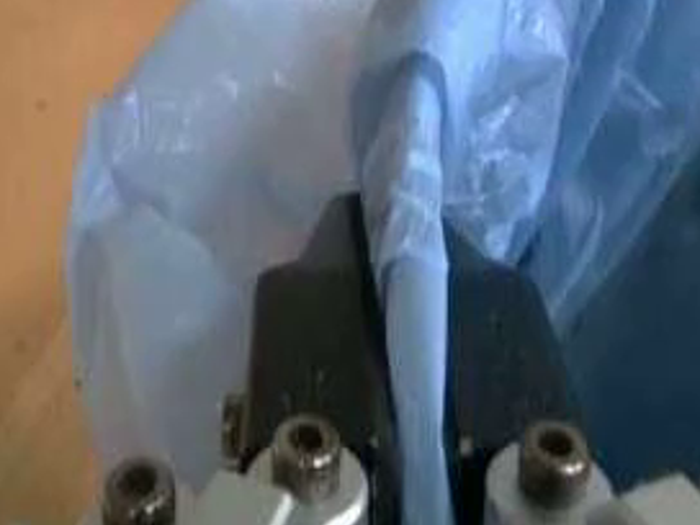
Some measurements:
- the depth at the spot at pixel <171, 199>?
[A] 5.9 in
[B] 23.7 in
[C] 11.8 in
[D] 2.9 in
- [A] 5.9 in
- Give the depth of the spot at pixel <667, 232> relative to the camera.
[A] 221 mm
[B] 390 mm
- [A] 221 mm
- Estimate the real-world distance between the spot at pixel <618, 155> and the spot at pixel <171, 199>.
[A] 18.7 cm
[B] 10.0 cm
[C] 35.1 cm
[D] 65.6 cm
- [B] 10.0 cm
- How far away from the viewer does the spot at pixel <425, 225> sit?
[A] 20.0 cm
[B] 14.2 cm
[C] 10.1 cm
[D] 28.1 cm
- [C] 10.1 cm
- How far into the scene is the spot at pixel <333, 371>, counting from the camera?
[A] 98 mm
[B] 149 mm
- [A] 98 mm
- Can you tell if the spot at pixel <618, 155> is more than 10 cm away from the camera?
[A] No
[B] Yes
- [B] Yes
